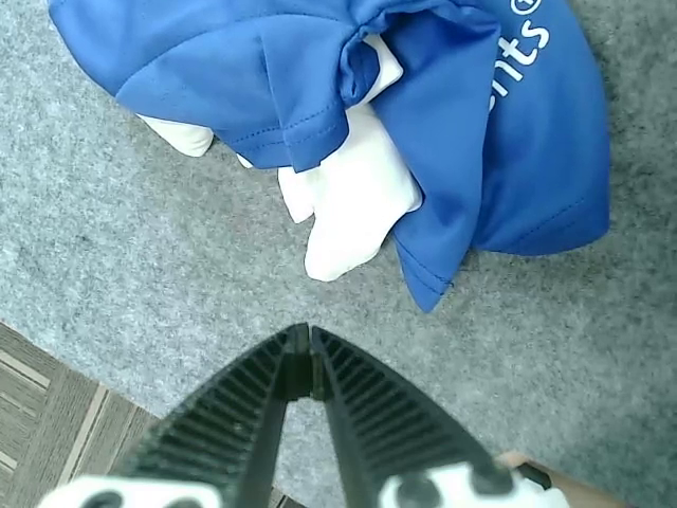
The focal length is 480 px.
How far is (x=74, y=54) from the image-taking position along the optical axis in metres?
0.207

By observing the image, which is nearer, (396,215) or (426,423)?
(426,423)

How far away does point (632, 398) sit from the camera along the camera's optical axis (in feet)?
0.776

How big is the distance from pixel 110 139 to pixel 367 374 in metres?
0.241

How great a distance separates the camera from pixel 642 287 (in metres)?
0.232

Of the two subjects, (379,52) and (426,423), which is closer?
(426,423)

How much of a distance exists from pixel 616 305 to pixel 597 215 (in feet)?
0.214

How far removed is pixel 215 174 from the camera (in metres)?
0.270

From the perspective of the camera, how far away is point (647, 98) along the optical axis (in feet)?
0.735

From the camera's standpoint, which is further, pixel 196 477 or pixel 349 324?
pixel 349 324

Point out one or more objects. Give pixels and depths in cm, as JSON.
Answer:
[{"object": "blue shirt", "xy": [318, 74], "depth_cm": 16.4}]

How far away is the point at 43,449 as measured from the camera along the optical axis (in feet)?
3.741

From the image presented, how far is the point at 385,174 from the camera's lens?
0.209 meters

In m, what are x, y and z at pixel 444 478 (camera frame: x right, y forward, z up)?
(0.017, 0.075, -0.035)

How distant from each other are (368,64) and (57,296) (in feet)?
0.790

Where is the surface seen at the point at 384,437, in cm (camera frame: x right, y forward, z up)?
(0.9, 8.8, -3.3)

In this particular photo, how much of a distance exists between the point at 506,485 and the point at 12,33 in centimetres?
35.3

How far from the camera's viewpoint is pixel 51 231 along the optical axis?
0.964 ft
